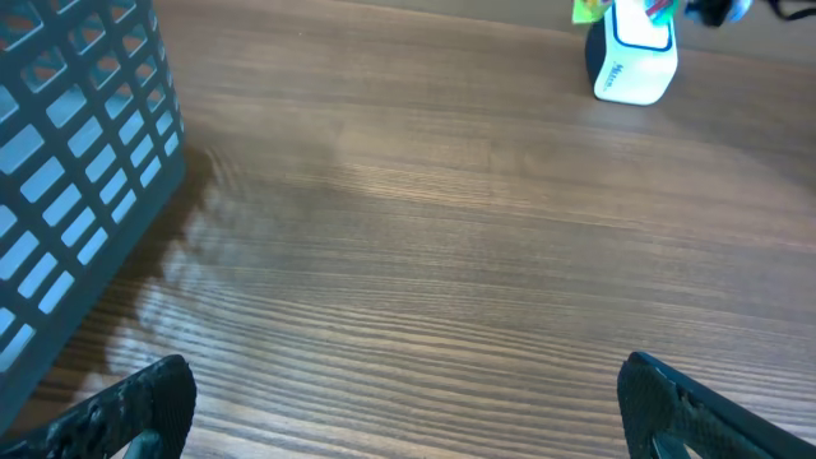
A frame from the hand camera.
**What's the straight-line gap from fingertip to the grey basket at (x=92, y=126) in inches? Leave out the unit.**
10.5

